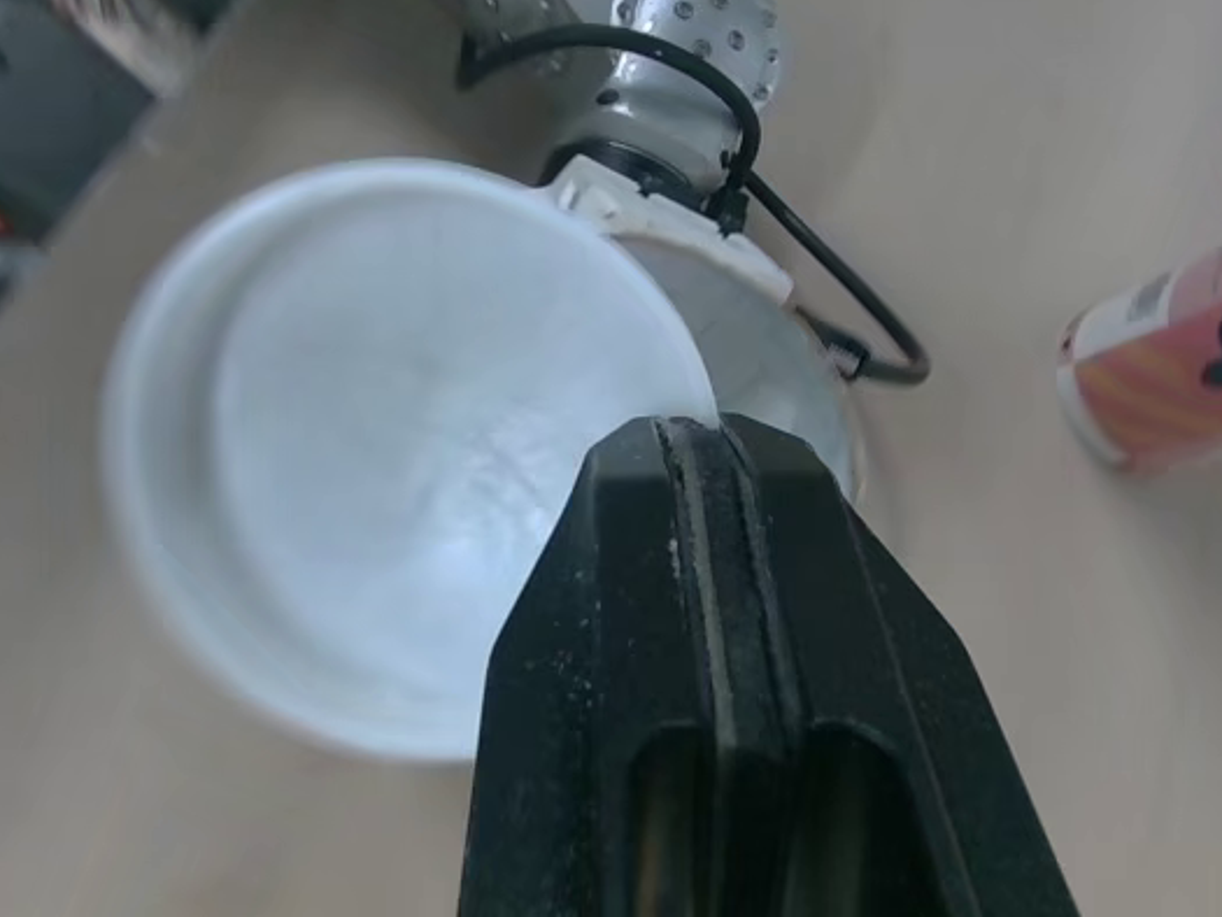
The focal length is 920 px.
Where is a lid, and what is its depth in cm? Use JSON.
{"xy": [389, 557], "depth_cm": 11.4}
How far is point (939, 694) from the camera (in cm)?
6.0
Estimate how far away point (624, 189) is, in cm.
21.1
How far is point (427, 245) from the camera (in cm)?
10.8
